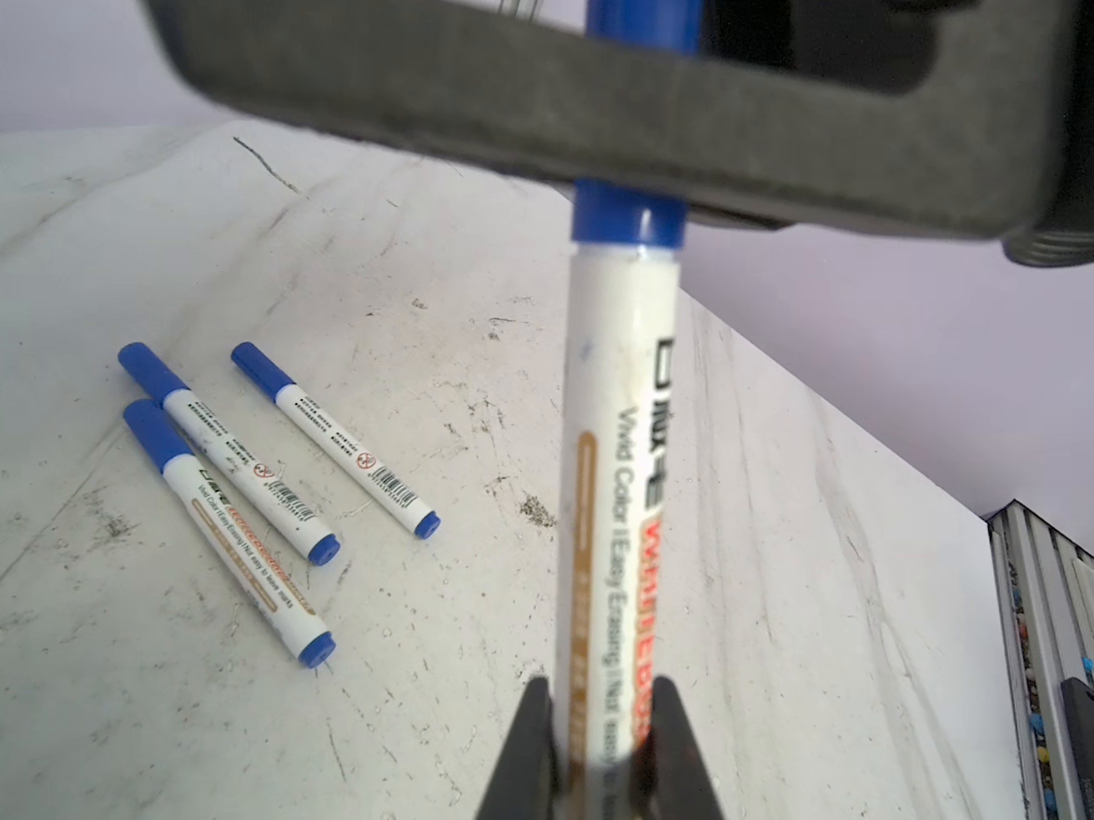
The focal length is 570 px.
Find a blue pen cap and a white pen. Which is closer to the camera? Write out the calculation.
Blue pen cap: pixel (147, 418), depth ≈ 25.0 cm
White pen: pixel (375, 477), depth ≈ 27.9 cm
Comparison: 25.0 < 27.9
Closer to the camera: blue pen cap
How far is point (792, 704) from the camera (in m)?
0.31
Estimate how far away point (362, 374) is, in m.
0.33
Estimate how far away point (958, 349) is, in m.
0.56
